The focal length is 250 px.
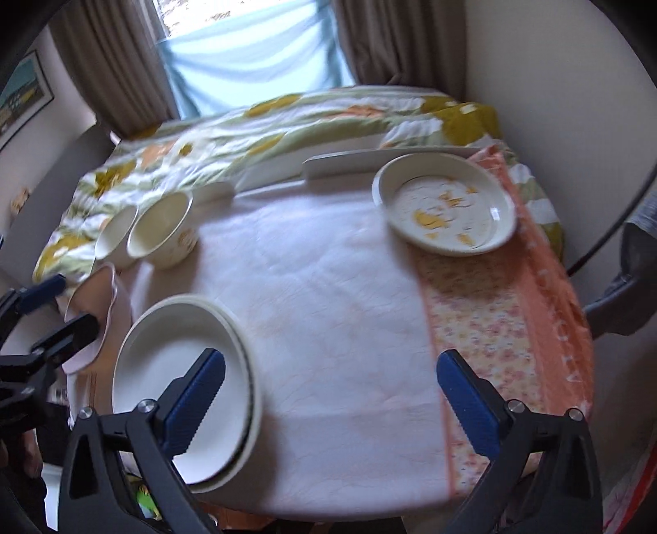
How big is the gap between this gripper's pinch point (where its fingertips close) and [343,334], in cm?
11.1

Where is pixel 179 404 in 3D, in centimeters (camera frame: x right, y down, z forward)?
(-5.1, 4.2, 6.7)

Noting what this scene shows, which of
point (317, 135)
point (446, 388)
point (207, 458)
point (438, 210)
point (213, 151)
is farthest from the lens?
point (213, 151)

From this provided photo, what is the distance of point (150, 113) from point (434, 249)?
190.8 cm

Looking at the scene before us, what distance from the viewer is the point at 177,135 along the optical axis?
3.548 ft

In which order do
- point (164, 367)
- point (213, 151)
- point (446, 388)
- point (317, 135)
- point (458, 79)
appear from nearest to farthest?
point (446, 388) → point (164, 367) → point (317, 135) → point (213, 151) → point (458, 79)

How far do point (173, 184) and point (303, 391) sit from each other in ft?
3.128

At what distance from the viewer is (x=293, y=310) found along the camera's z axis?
25.9cm

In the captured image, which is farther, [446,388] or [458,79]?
[458,79]

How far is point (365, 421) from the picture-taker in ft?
0.633

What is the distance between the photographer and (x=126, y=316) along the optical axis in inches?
10.34

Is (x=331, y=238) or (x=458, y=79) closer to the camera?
(x=331, y=238)

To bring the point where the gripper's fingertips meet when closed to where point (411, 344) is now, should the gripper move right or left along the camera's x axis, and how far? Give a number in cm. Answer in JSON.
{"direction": "right", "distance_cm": 7.6}

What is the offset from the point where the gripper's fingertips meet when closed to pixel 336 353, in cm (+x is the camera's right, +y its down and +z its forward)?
(0.5, 3.2, 10.0)

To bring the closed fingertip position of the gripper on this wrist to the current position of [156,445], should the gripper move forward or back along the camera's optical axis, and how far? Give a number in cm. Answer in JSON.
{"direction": "back", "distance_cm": 8.2}

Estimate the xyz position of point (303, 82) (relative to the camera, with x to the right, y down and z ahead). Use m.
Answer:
(-0.169, -1.265, 1.257)

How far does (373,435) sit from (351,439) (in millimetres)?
19

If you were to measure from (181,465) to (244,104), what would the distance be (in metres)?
1.819

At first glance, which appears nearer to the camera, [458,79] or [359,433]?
[359,433]

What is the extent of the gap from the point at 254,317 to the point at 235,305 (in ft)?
0.102

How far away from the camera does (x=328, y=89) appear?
1.001 metres

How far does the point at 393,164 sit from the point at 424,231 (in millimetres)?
111

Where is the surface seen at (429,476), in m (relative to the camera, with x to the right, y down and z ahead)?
(0.085, 0.168, 0.155)

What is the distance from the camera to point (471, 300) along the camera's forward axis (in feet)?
0.766

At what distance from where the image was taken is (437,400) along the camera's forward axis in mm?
191

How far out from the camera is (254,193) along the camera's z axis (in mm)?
366

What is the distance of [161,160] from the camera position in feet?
3.021
